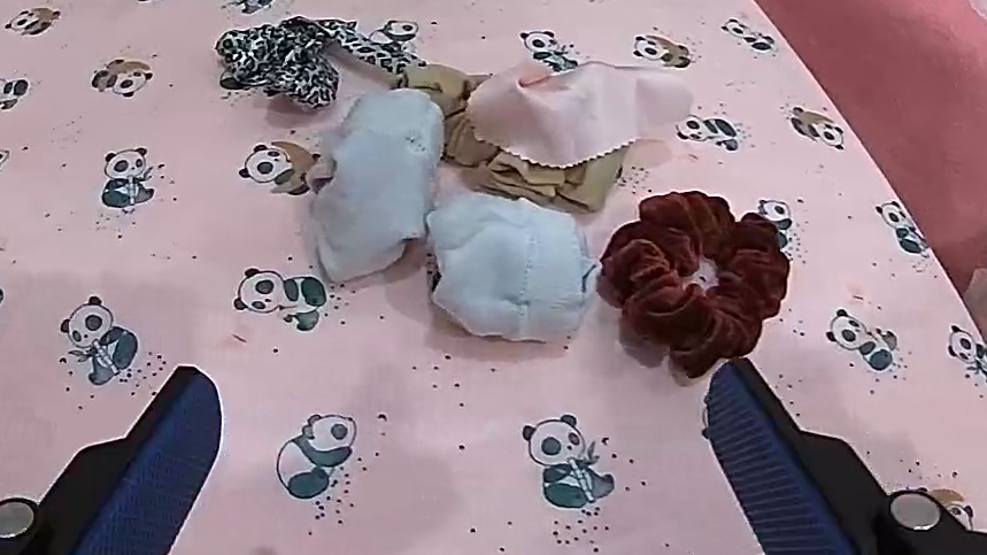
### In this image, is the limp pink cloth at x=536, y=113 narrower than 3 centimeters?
No

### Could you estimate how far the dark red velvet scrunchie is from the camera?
26.2 centimeters

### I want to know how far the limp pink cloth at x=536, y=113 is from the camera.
26.7 centimeters

